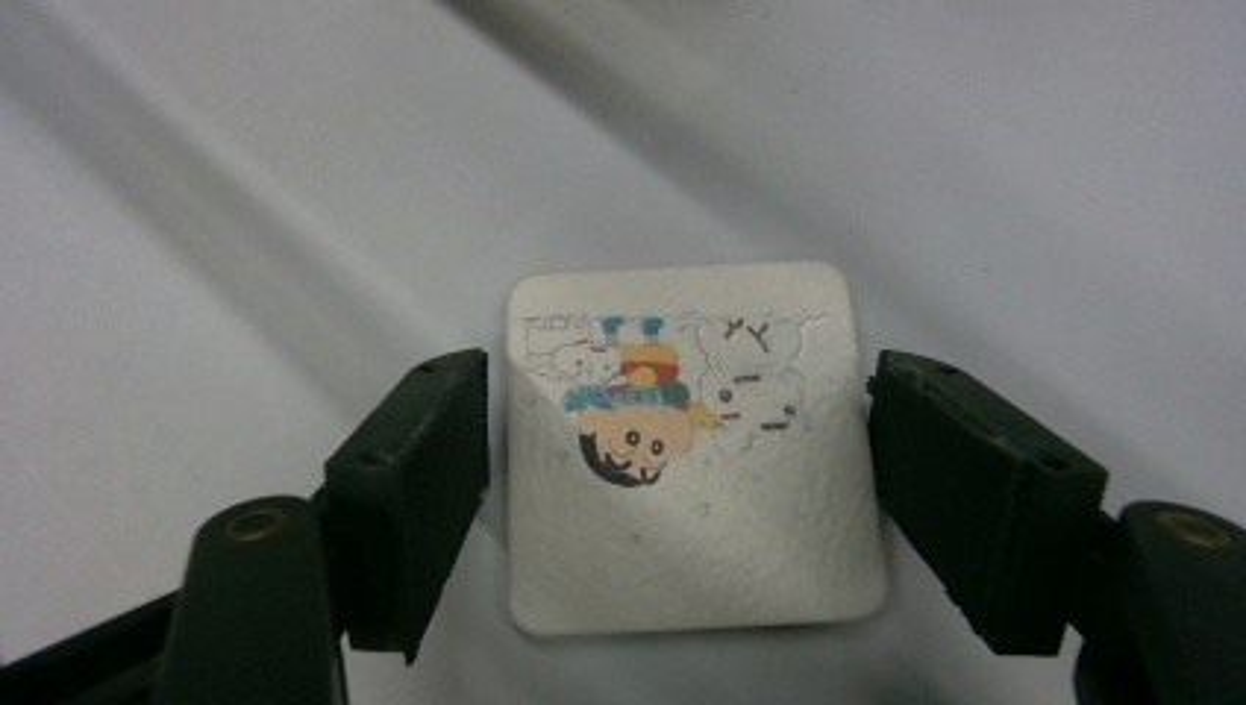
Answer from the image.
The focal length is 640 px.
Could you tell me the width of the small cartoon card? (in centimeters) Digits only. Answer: 5.3
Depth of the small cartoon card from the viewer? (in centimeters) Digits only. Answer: 10.0
